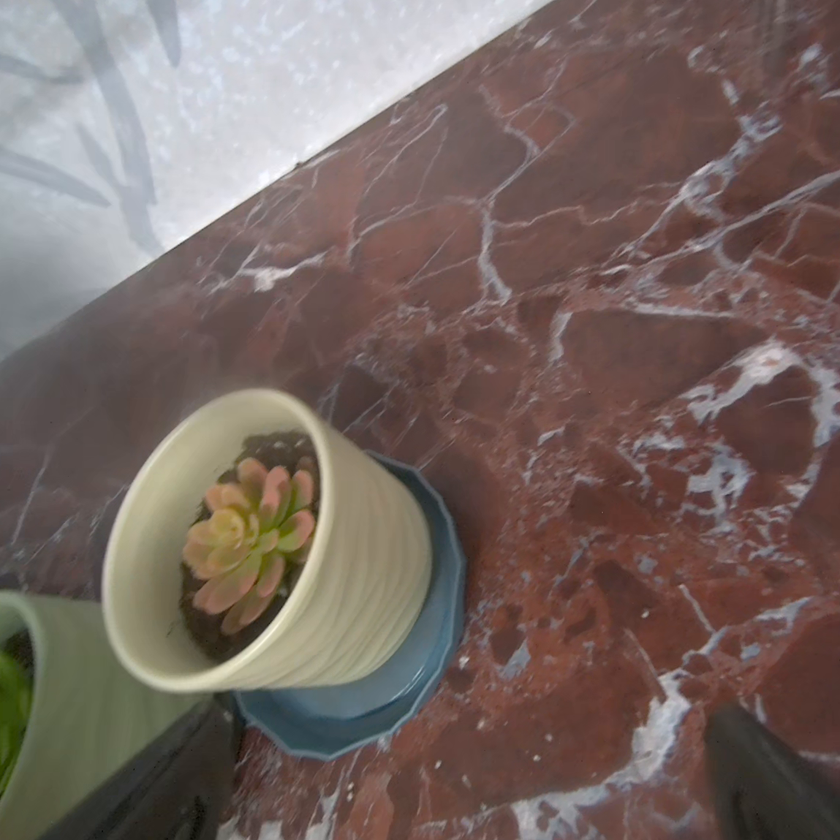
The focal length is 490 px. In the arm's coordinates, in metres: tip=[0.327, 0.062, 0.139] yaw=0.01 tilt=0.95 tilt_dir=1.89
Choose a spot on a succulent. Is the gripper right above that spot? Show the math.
Succulent: pixel (246, 547)
Spot straight below the gripper: (589, 701)
Offset right in the image ≈ -0.105 m
Offset up in the image ≈ 0.048 m
Image right, in the arm's axes = (cos(yaw), sin(yaw)) = (cos(0.01), sin(0.01)) = (1.000, 0.010)
Image up, in the arm's axes = (-sin(yaw), cos(yaw)) = (-0.010, 1.000)
Move = offset right × image right + offset up × image up = -0.105 × (1.000, 0.010) + 0.048 × (-0.010, 1.000) = (-0.105, 0.047) m
Target = tip + move = (0.327, 0.062) + (-0.105, 0.047) = (0.222, 0.109) m
Length of the move = √((-0.105)² + 0.047²) = 0.115 m
Lined up (within 0.02 m)? 0.115 ≥ 0.02, so no
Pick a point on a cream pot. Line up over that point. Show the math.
Cream pot: pixel (372, 547)
Spot straight below the gripper: (589, 701)
Offset right in the image ≈ -0.064 m
Offset up in the image ≈ 0.049 m
Image right, in the arm's axes = (cos(yaw), sin(yaw)) = (cos(0.01), sin(0.01)) = (1.000, 0.010)
Image up, in the arm's axes = (-sin(yaw), cos(yaw)) = (-0.010, 1.000)
Move = offset right × image right + offset up × image up = -0.064 × (1.000, 0.010) + 0.049 × (-0.010, 1.000) = (-0.064, 0.048) m
Target = tip + move = (0.327, 0.062) + (-0.064, 0.048) = (0.263, 0.110) m
Length of the move = √((-0.064)² + 0.048²) = 0.080 m
Lined up before moving (within 0.02 m)? 0.080 ≥ 0.02, so no
